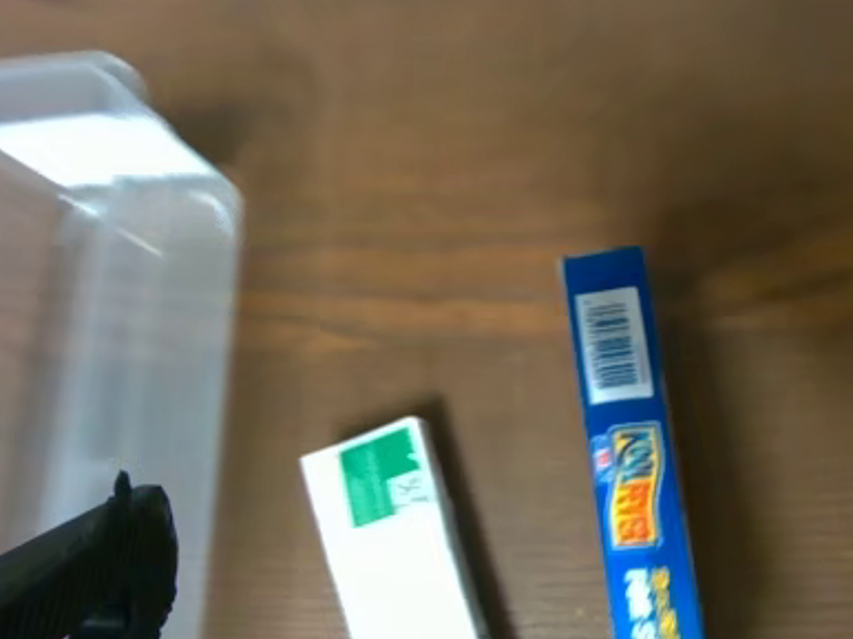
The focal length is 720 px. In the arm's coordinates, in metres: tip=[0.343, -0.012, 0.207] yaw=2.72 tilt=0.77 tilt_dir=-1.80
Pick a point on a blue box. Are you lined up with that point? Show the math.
Blue box: at (657, 629)
Spot straight below the gripper: (600, 538)
Offset right in the image: about 0.015 m
Offset up in the image: about -0.023 m
Image right, in the arm's axes = (cos(yaw), sin(yaw)) = (cos(2.72), sin(2.72)) = (-0.912, 0.409)
Image up, in the arm's axes = (-sin(yaw), cos(yaw)) = (-0.409, -0.912)
Move = offset right * image right + offset up * image up = 0.015 * (-0.912, 0.409) + (-0.023) * (-0.409, -0.912) = (-0.004, 0.027) m
Target = tip + move = (0.343, -0.012) + (-0.004, 0.027) = (0.339, 0.015) m
Distance to move = sqrt((-0.004)^2 + 0.027^2) = 0.027 m
Lined up (within 0.02 m)? 0.027 >= 0.02, so no
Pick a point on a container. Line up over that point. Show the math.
Container: at (34, 222)
Spot straight below the gripper: (600, 538)
Offset right in the image: about -0.315 m
Offset up in the image: about 0.160 m
Image right, in the arm's axes = (cos(yaw), sin(yaw)) = (cos(2.72), sin(2.72)) = (-0.912, 0.409)
Image up, in the arm's axes = (-sin(yaw), cos(yaw)) = (-0.409, -0.912)
Move = offset right * image right + offset up * image up = -0.315 * (-0.912, 0.409) + 0.160 * (-0.409, -0.912) = (0.222, -0.275) m
Target = tip + move = (0.343, -0.012) + (0.222, -0.275) = (0.565, -0.287) m
Distance to move = sqrt(0.222^2 + (-0.275)^2) = 0.353 m
Lined up to begin with (within 0.02 m)? 0.353 >= 0.02, so no
